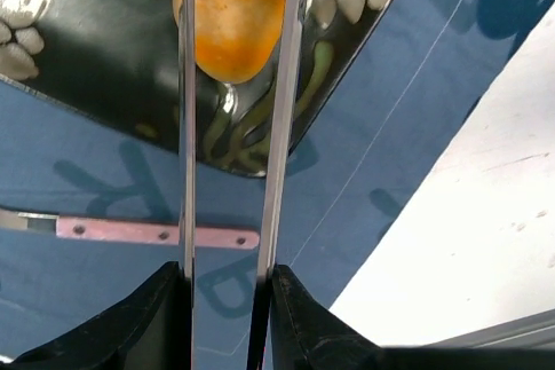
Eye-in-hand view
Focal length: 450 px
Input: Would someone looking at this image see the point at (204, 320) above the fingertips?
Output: No.
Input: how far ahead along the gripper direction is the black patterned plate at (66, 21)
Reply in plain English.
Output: The black patterned plate lies ahead of the gripper tips, along the gripper axis, by 101 mm.
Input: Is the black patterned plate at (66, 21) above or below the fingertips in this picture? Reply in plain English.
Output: In the picture, the black patterned plate at (66, 21) is above the fingertips.
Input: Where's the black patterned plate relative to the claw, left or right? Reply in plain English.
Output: The lateral correction needed for the black patterned plate is to the left.
